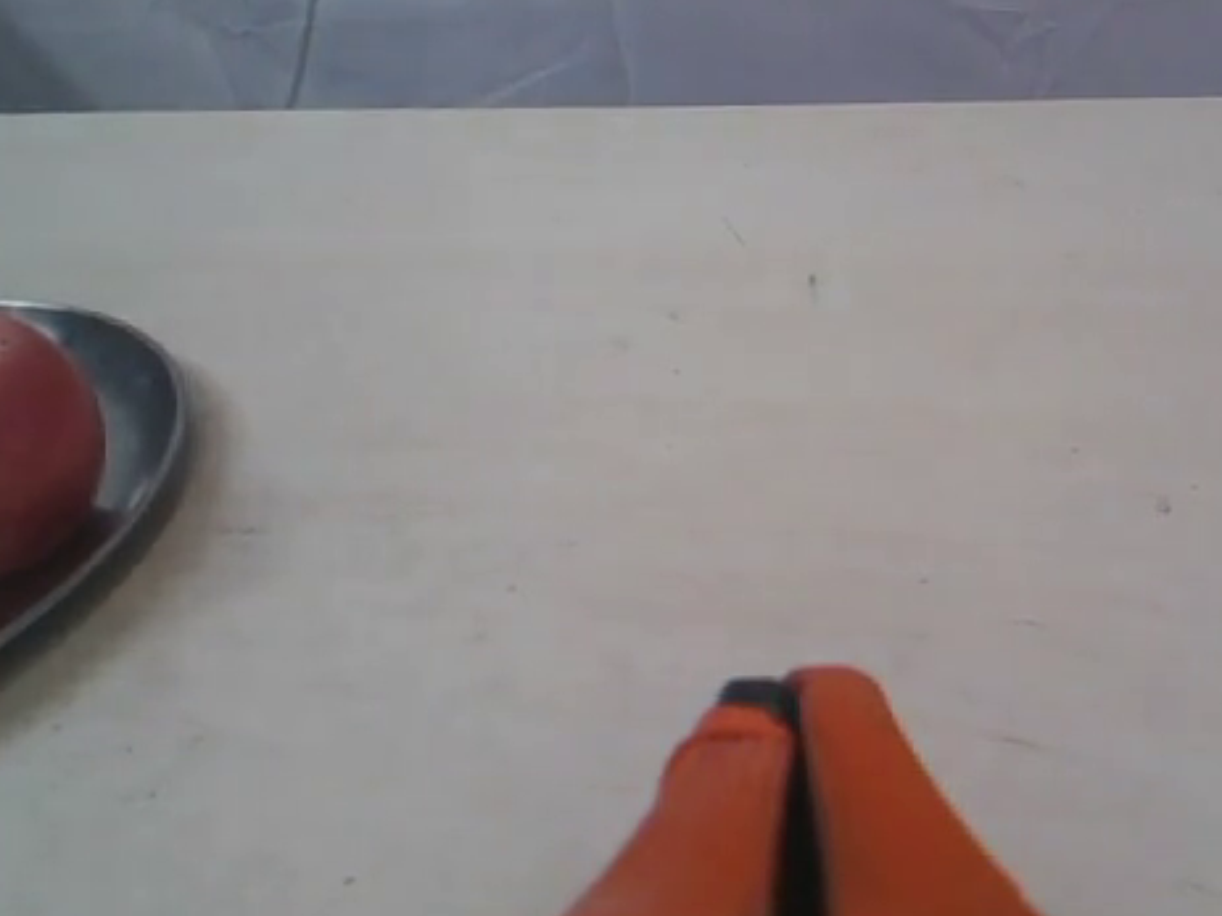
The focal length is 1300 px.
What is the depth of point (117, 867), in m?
0.32
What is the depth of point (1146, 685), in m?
0.34
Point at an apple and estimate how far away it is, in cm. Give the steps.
Location: (19, 442)
Opposite edges: (34, 328), (34, 566)
Apparent size = 566 − 328 = 238 px
True size ≈ 7.2 cm
Depth = focal length × true size / apparent size = 1300 × 7.2 / 238 = 39.3 cm
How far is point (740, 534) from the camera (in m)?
0.40
